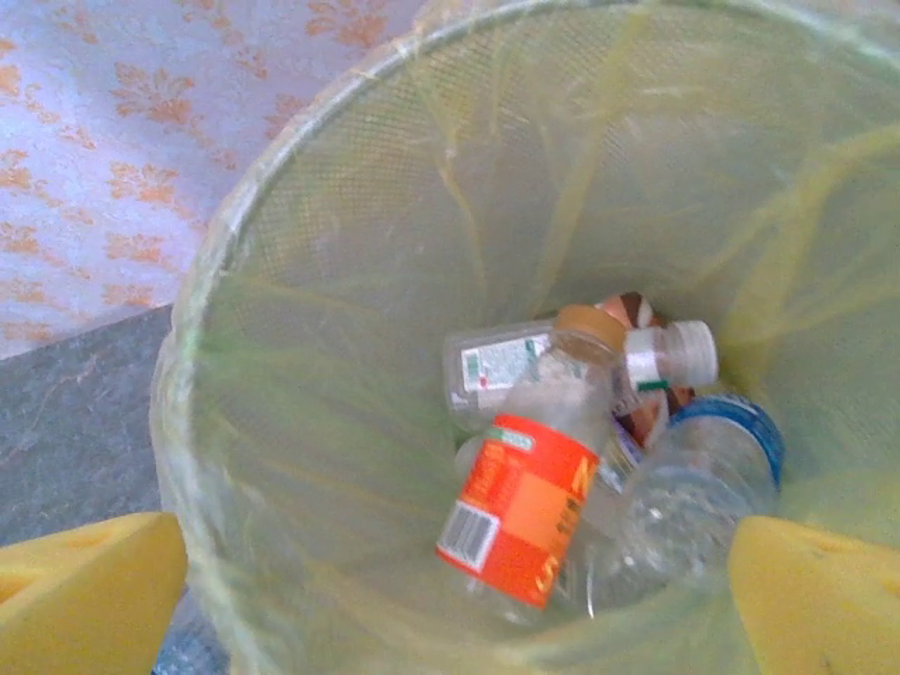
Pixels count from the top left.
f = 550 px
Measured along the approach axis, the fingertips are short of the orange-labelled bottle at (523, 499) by 12.6 centimetres.
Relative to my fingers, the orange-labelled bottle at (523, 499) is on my right.
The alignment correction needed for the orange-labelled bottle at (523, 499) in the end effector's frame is 3.1 centimetres right and 10.8 centimetres down.
